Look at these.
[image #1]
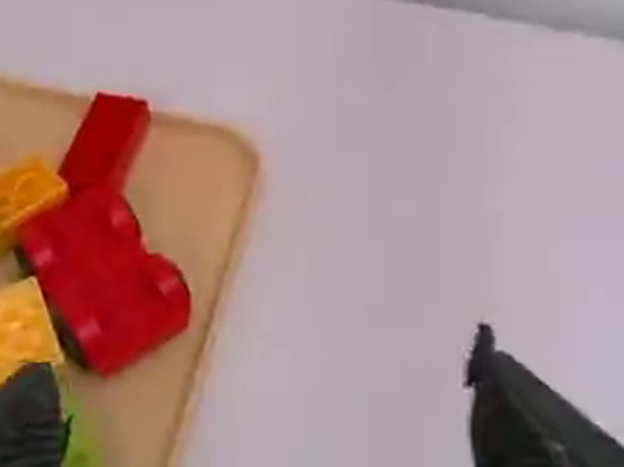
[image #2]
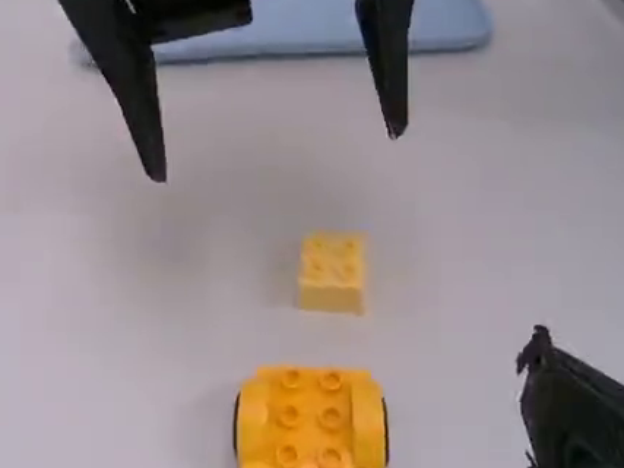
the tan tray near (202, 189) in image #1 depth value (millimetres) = 424
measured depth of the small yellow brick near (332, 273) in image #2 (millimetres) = 285
